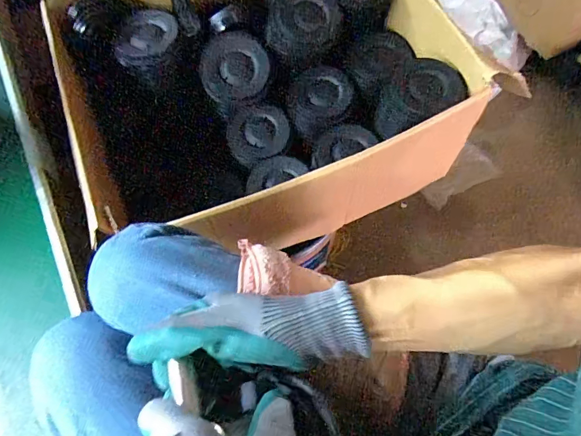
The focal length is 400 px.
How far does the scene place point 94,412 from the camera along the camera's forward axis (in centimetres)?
32.9

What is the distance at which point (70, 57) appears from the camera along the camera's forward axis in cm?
62.3

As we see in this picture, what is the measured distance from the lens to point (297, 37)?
0.708m

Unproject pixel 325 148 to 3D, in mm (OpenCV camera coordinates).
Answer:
(63, -125, 722)

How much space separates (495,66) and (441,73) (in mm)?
78

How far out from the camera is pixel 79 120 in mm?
594

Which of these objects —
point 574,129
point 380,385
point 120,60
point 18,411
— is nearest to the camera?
point 380,385

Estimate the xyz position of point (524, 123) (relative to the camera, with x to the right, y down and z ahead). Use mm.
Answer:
(878, -354, 1492)

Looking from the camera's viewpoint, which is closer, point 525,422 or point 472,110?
point 525,422

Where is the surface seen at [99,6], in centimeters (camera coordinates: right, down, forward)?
(-31.5, -34.9, 65.7)

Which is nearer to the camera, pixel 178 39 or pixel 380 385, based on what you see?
pixel 380 385

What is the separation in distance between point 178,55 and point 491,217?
129.9 cm

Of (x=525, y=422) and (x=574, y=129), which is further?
(x=574, y=129)

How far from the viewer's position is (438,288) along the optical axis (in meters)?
0.294

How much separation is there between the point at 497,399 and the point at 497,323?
106mm

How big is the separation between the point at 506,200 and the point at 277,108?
45.03 inches

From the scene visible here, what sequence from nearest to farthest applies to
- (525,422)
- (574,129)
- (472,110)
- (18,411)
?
(525,422), (18,411), (472,110), (574,129)

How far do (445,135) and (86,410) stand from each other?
0.590 m

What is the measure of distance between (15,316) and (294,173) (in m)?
0.451

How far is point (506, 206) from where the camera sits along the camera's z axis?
1.498 meters

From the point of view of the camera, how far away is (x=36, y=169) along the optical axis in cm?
56.1

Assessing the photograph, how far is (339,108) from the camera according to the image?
70.6 centimetres

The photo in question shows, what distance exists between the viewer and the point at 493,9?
1.540 meters
